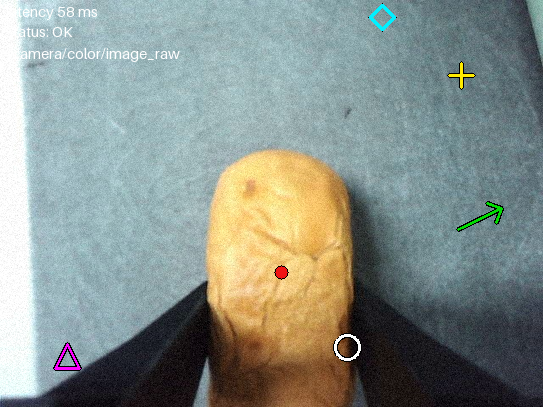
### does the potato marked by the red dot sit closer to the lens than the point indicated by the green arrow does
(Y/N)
Y

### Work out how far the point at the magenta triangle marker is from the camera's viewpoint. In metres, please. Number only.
0.156

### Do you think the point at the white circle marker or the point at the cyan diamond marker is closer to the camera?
point at the white circle marker

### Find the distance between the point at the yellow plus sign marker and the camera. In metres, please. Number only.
0.159

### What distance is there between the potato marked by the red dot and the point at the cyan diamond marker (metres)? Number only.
0.126

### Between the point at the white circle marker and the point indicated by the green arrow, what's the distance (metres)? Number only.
0.091

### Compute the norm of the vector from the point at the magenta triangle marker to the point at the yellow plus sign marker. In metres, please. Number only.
0.198

